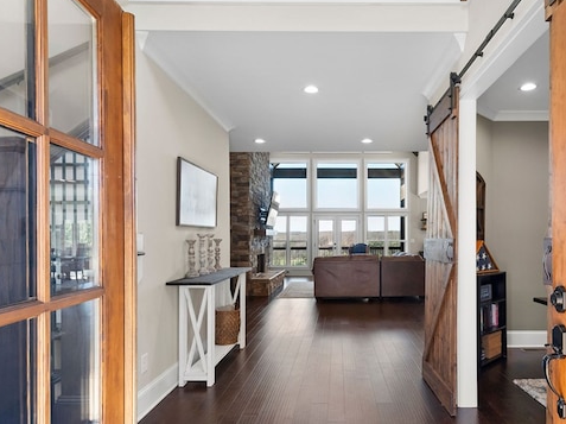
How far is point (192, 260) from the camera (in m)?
4.473
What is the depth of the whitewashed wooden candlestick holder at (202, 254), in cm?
473.8
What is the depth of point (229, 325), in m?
4.934
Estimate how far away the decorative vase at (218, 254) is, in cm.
537.5
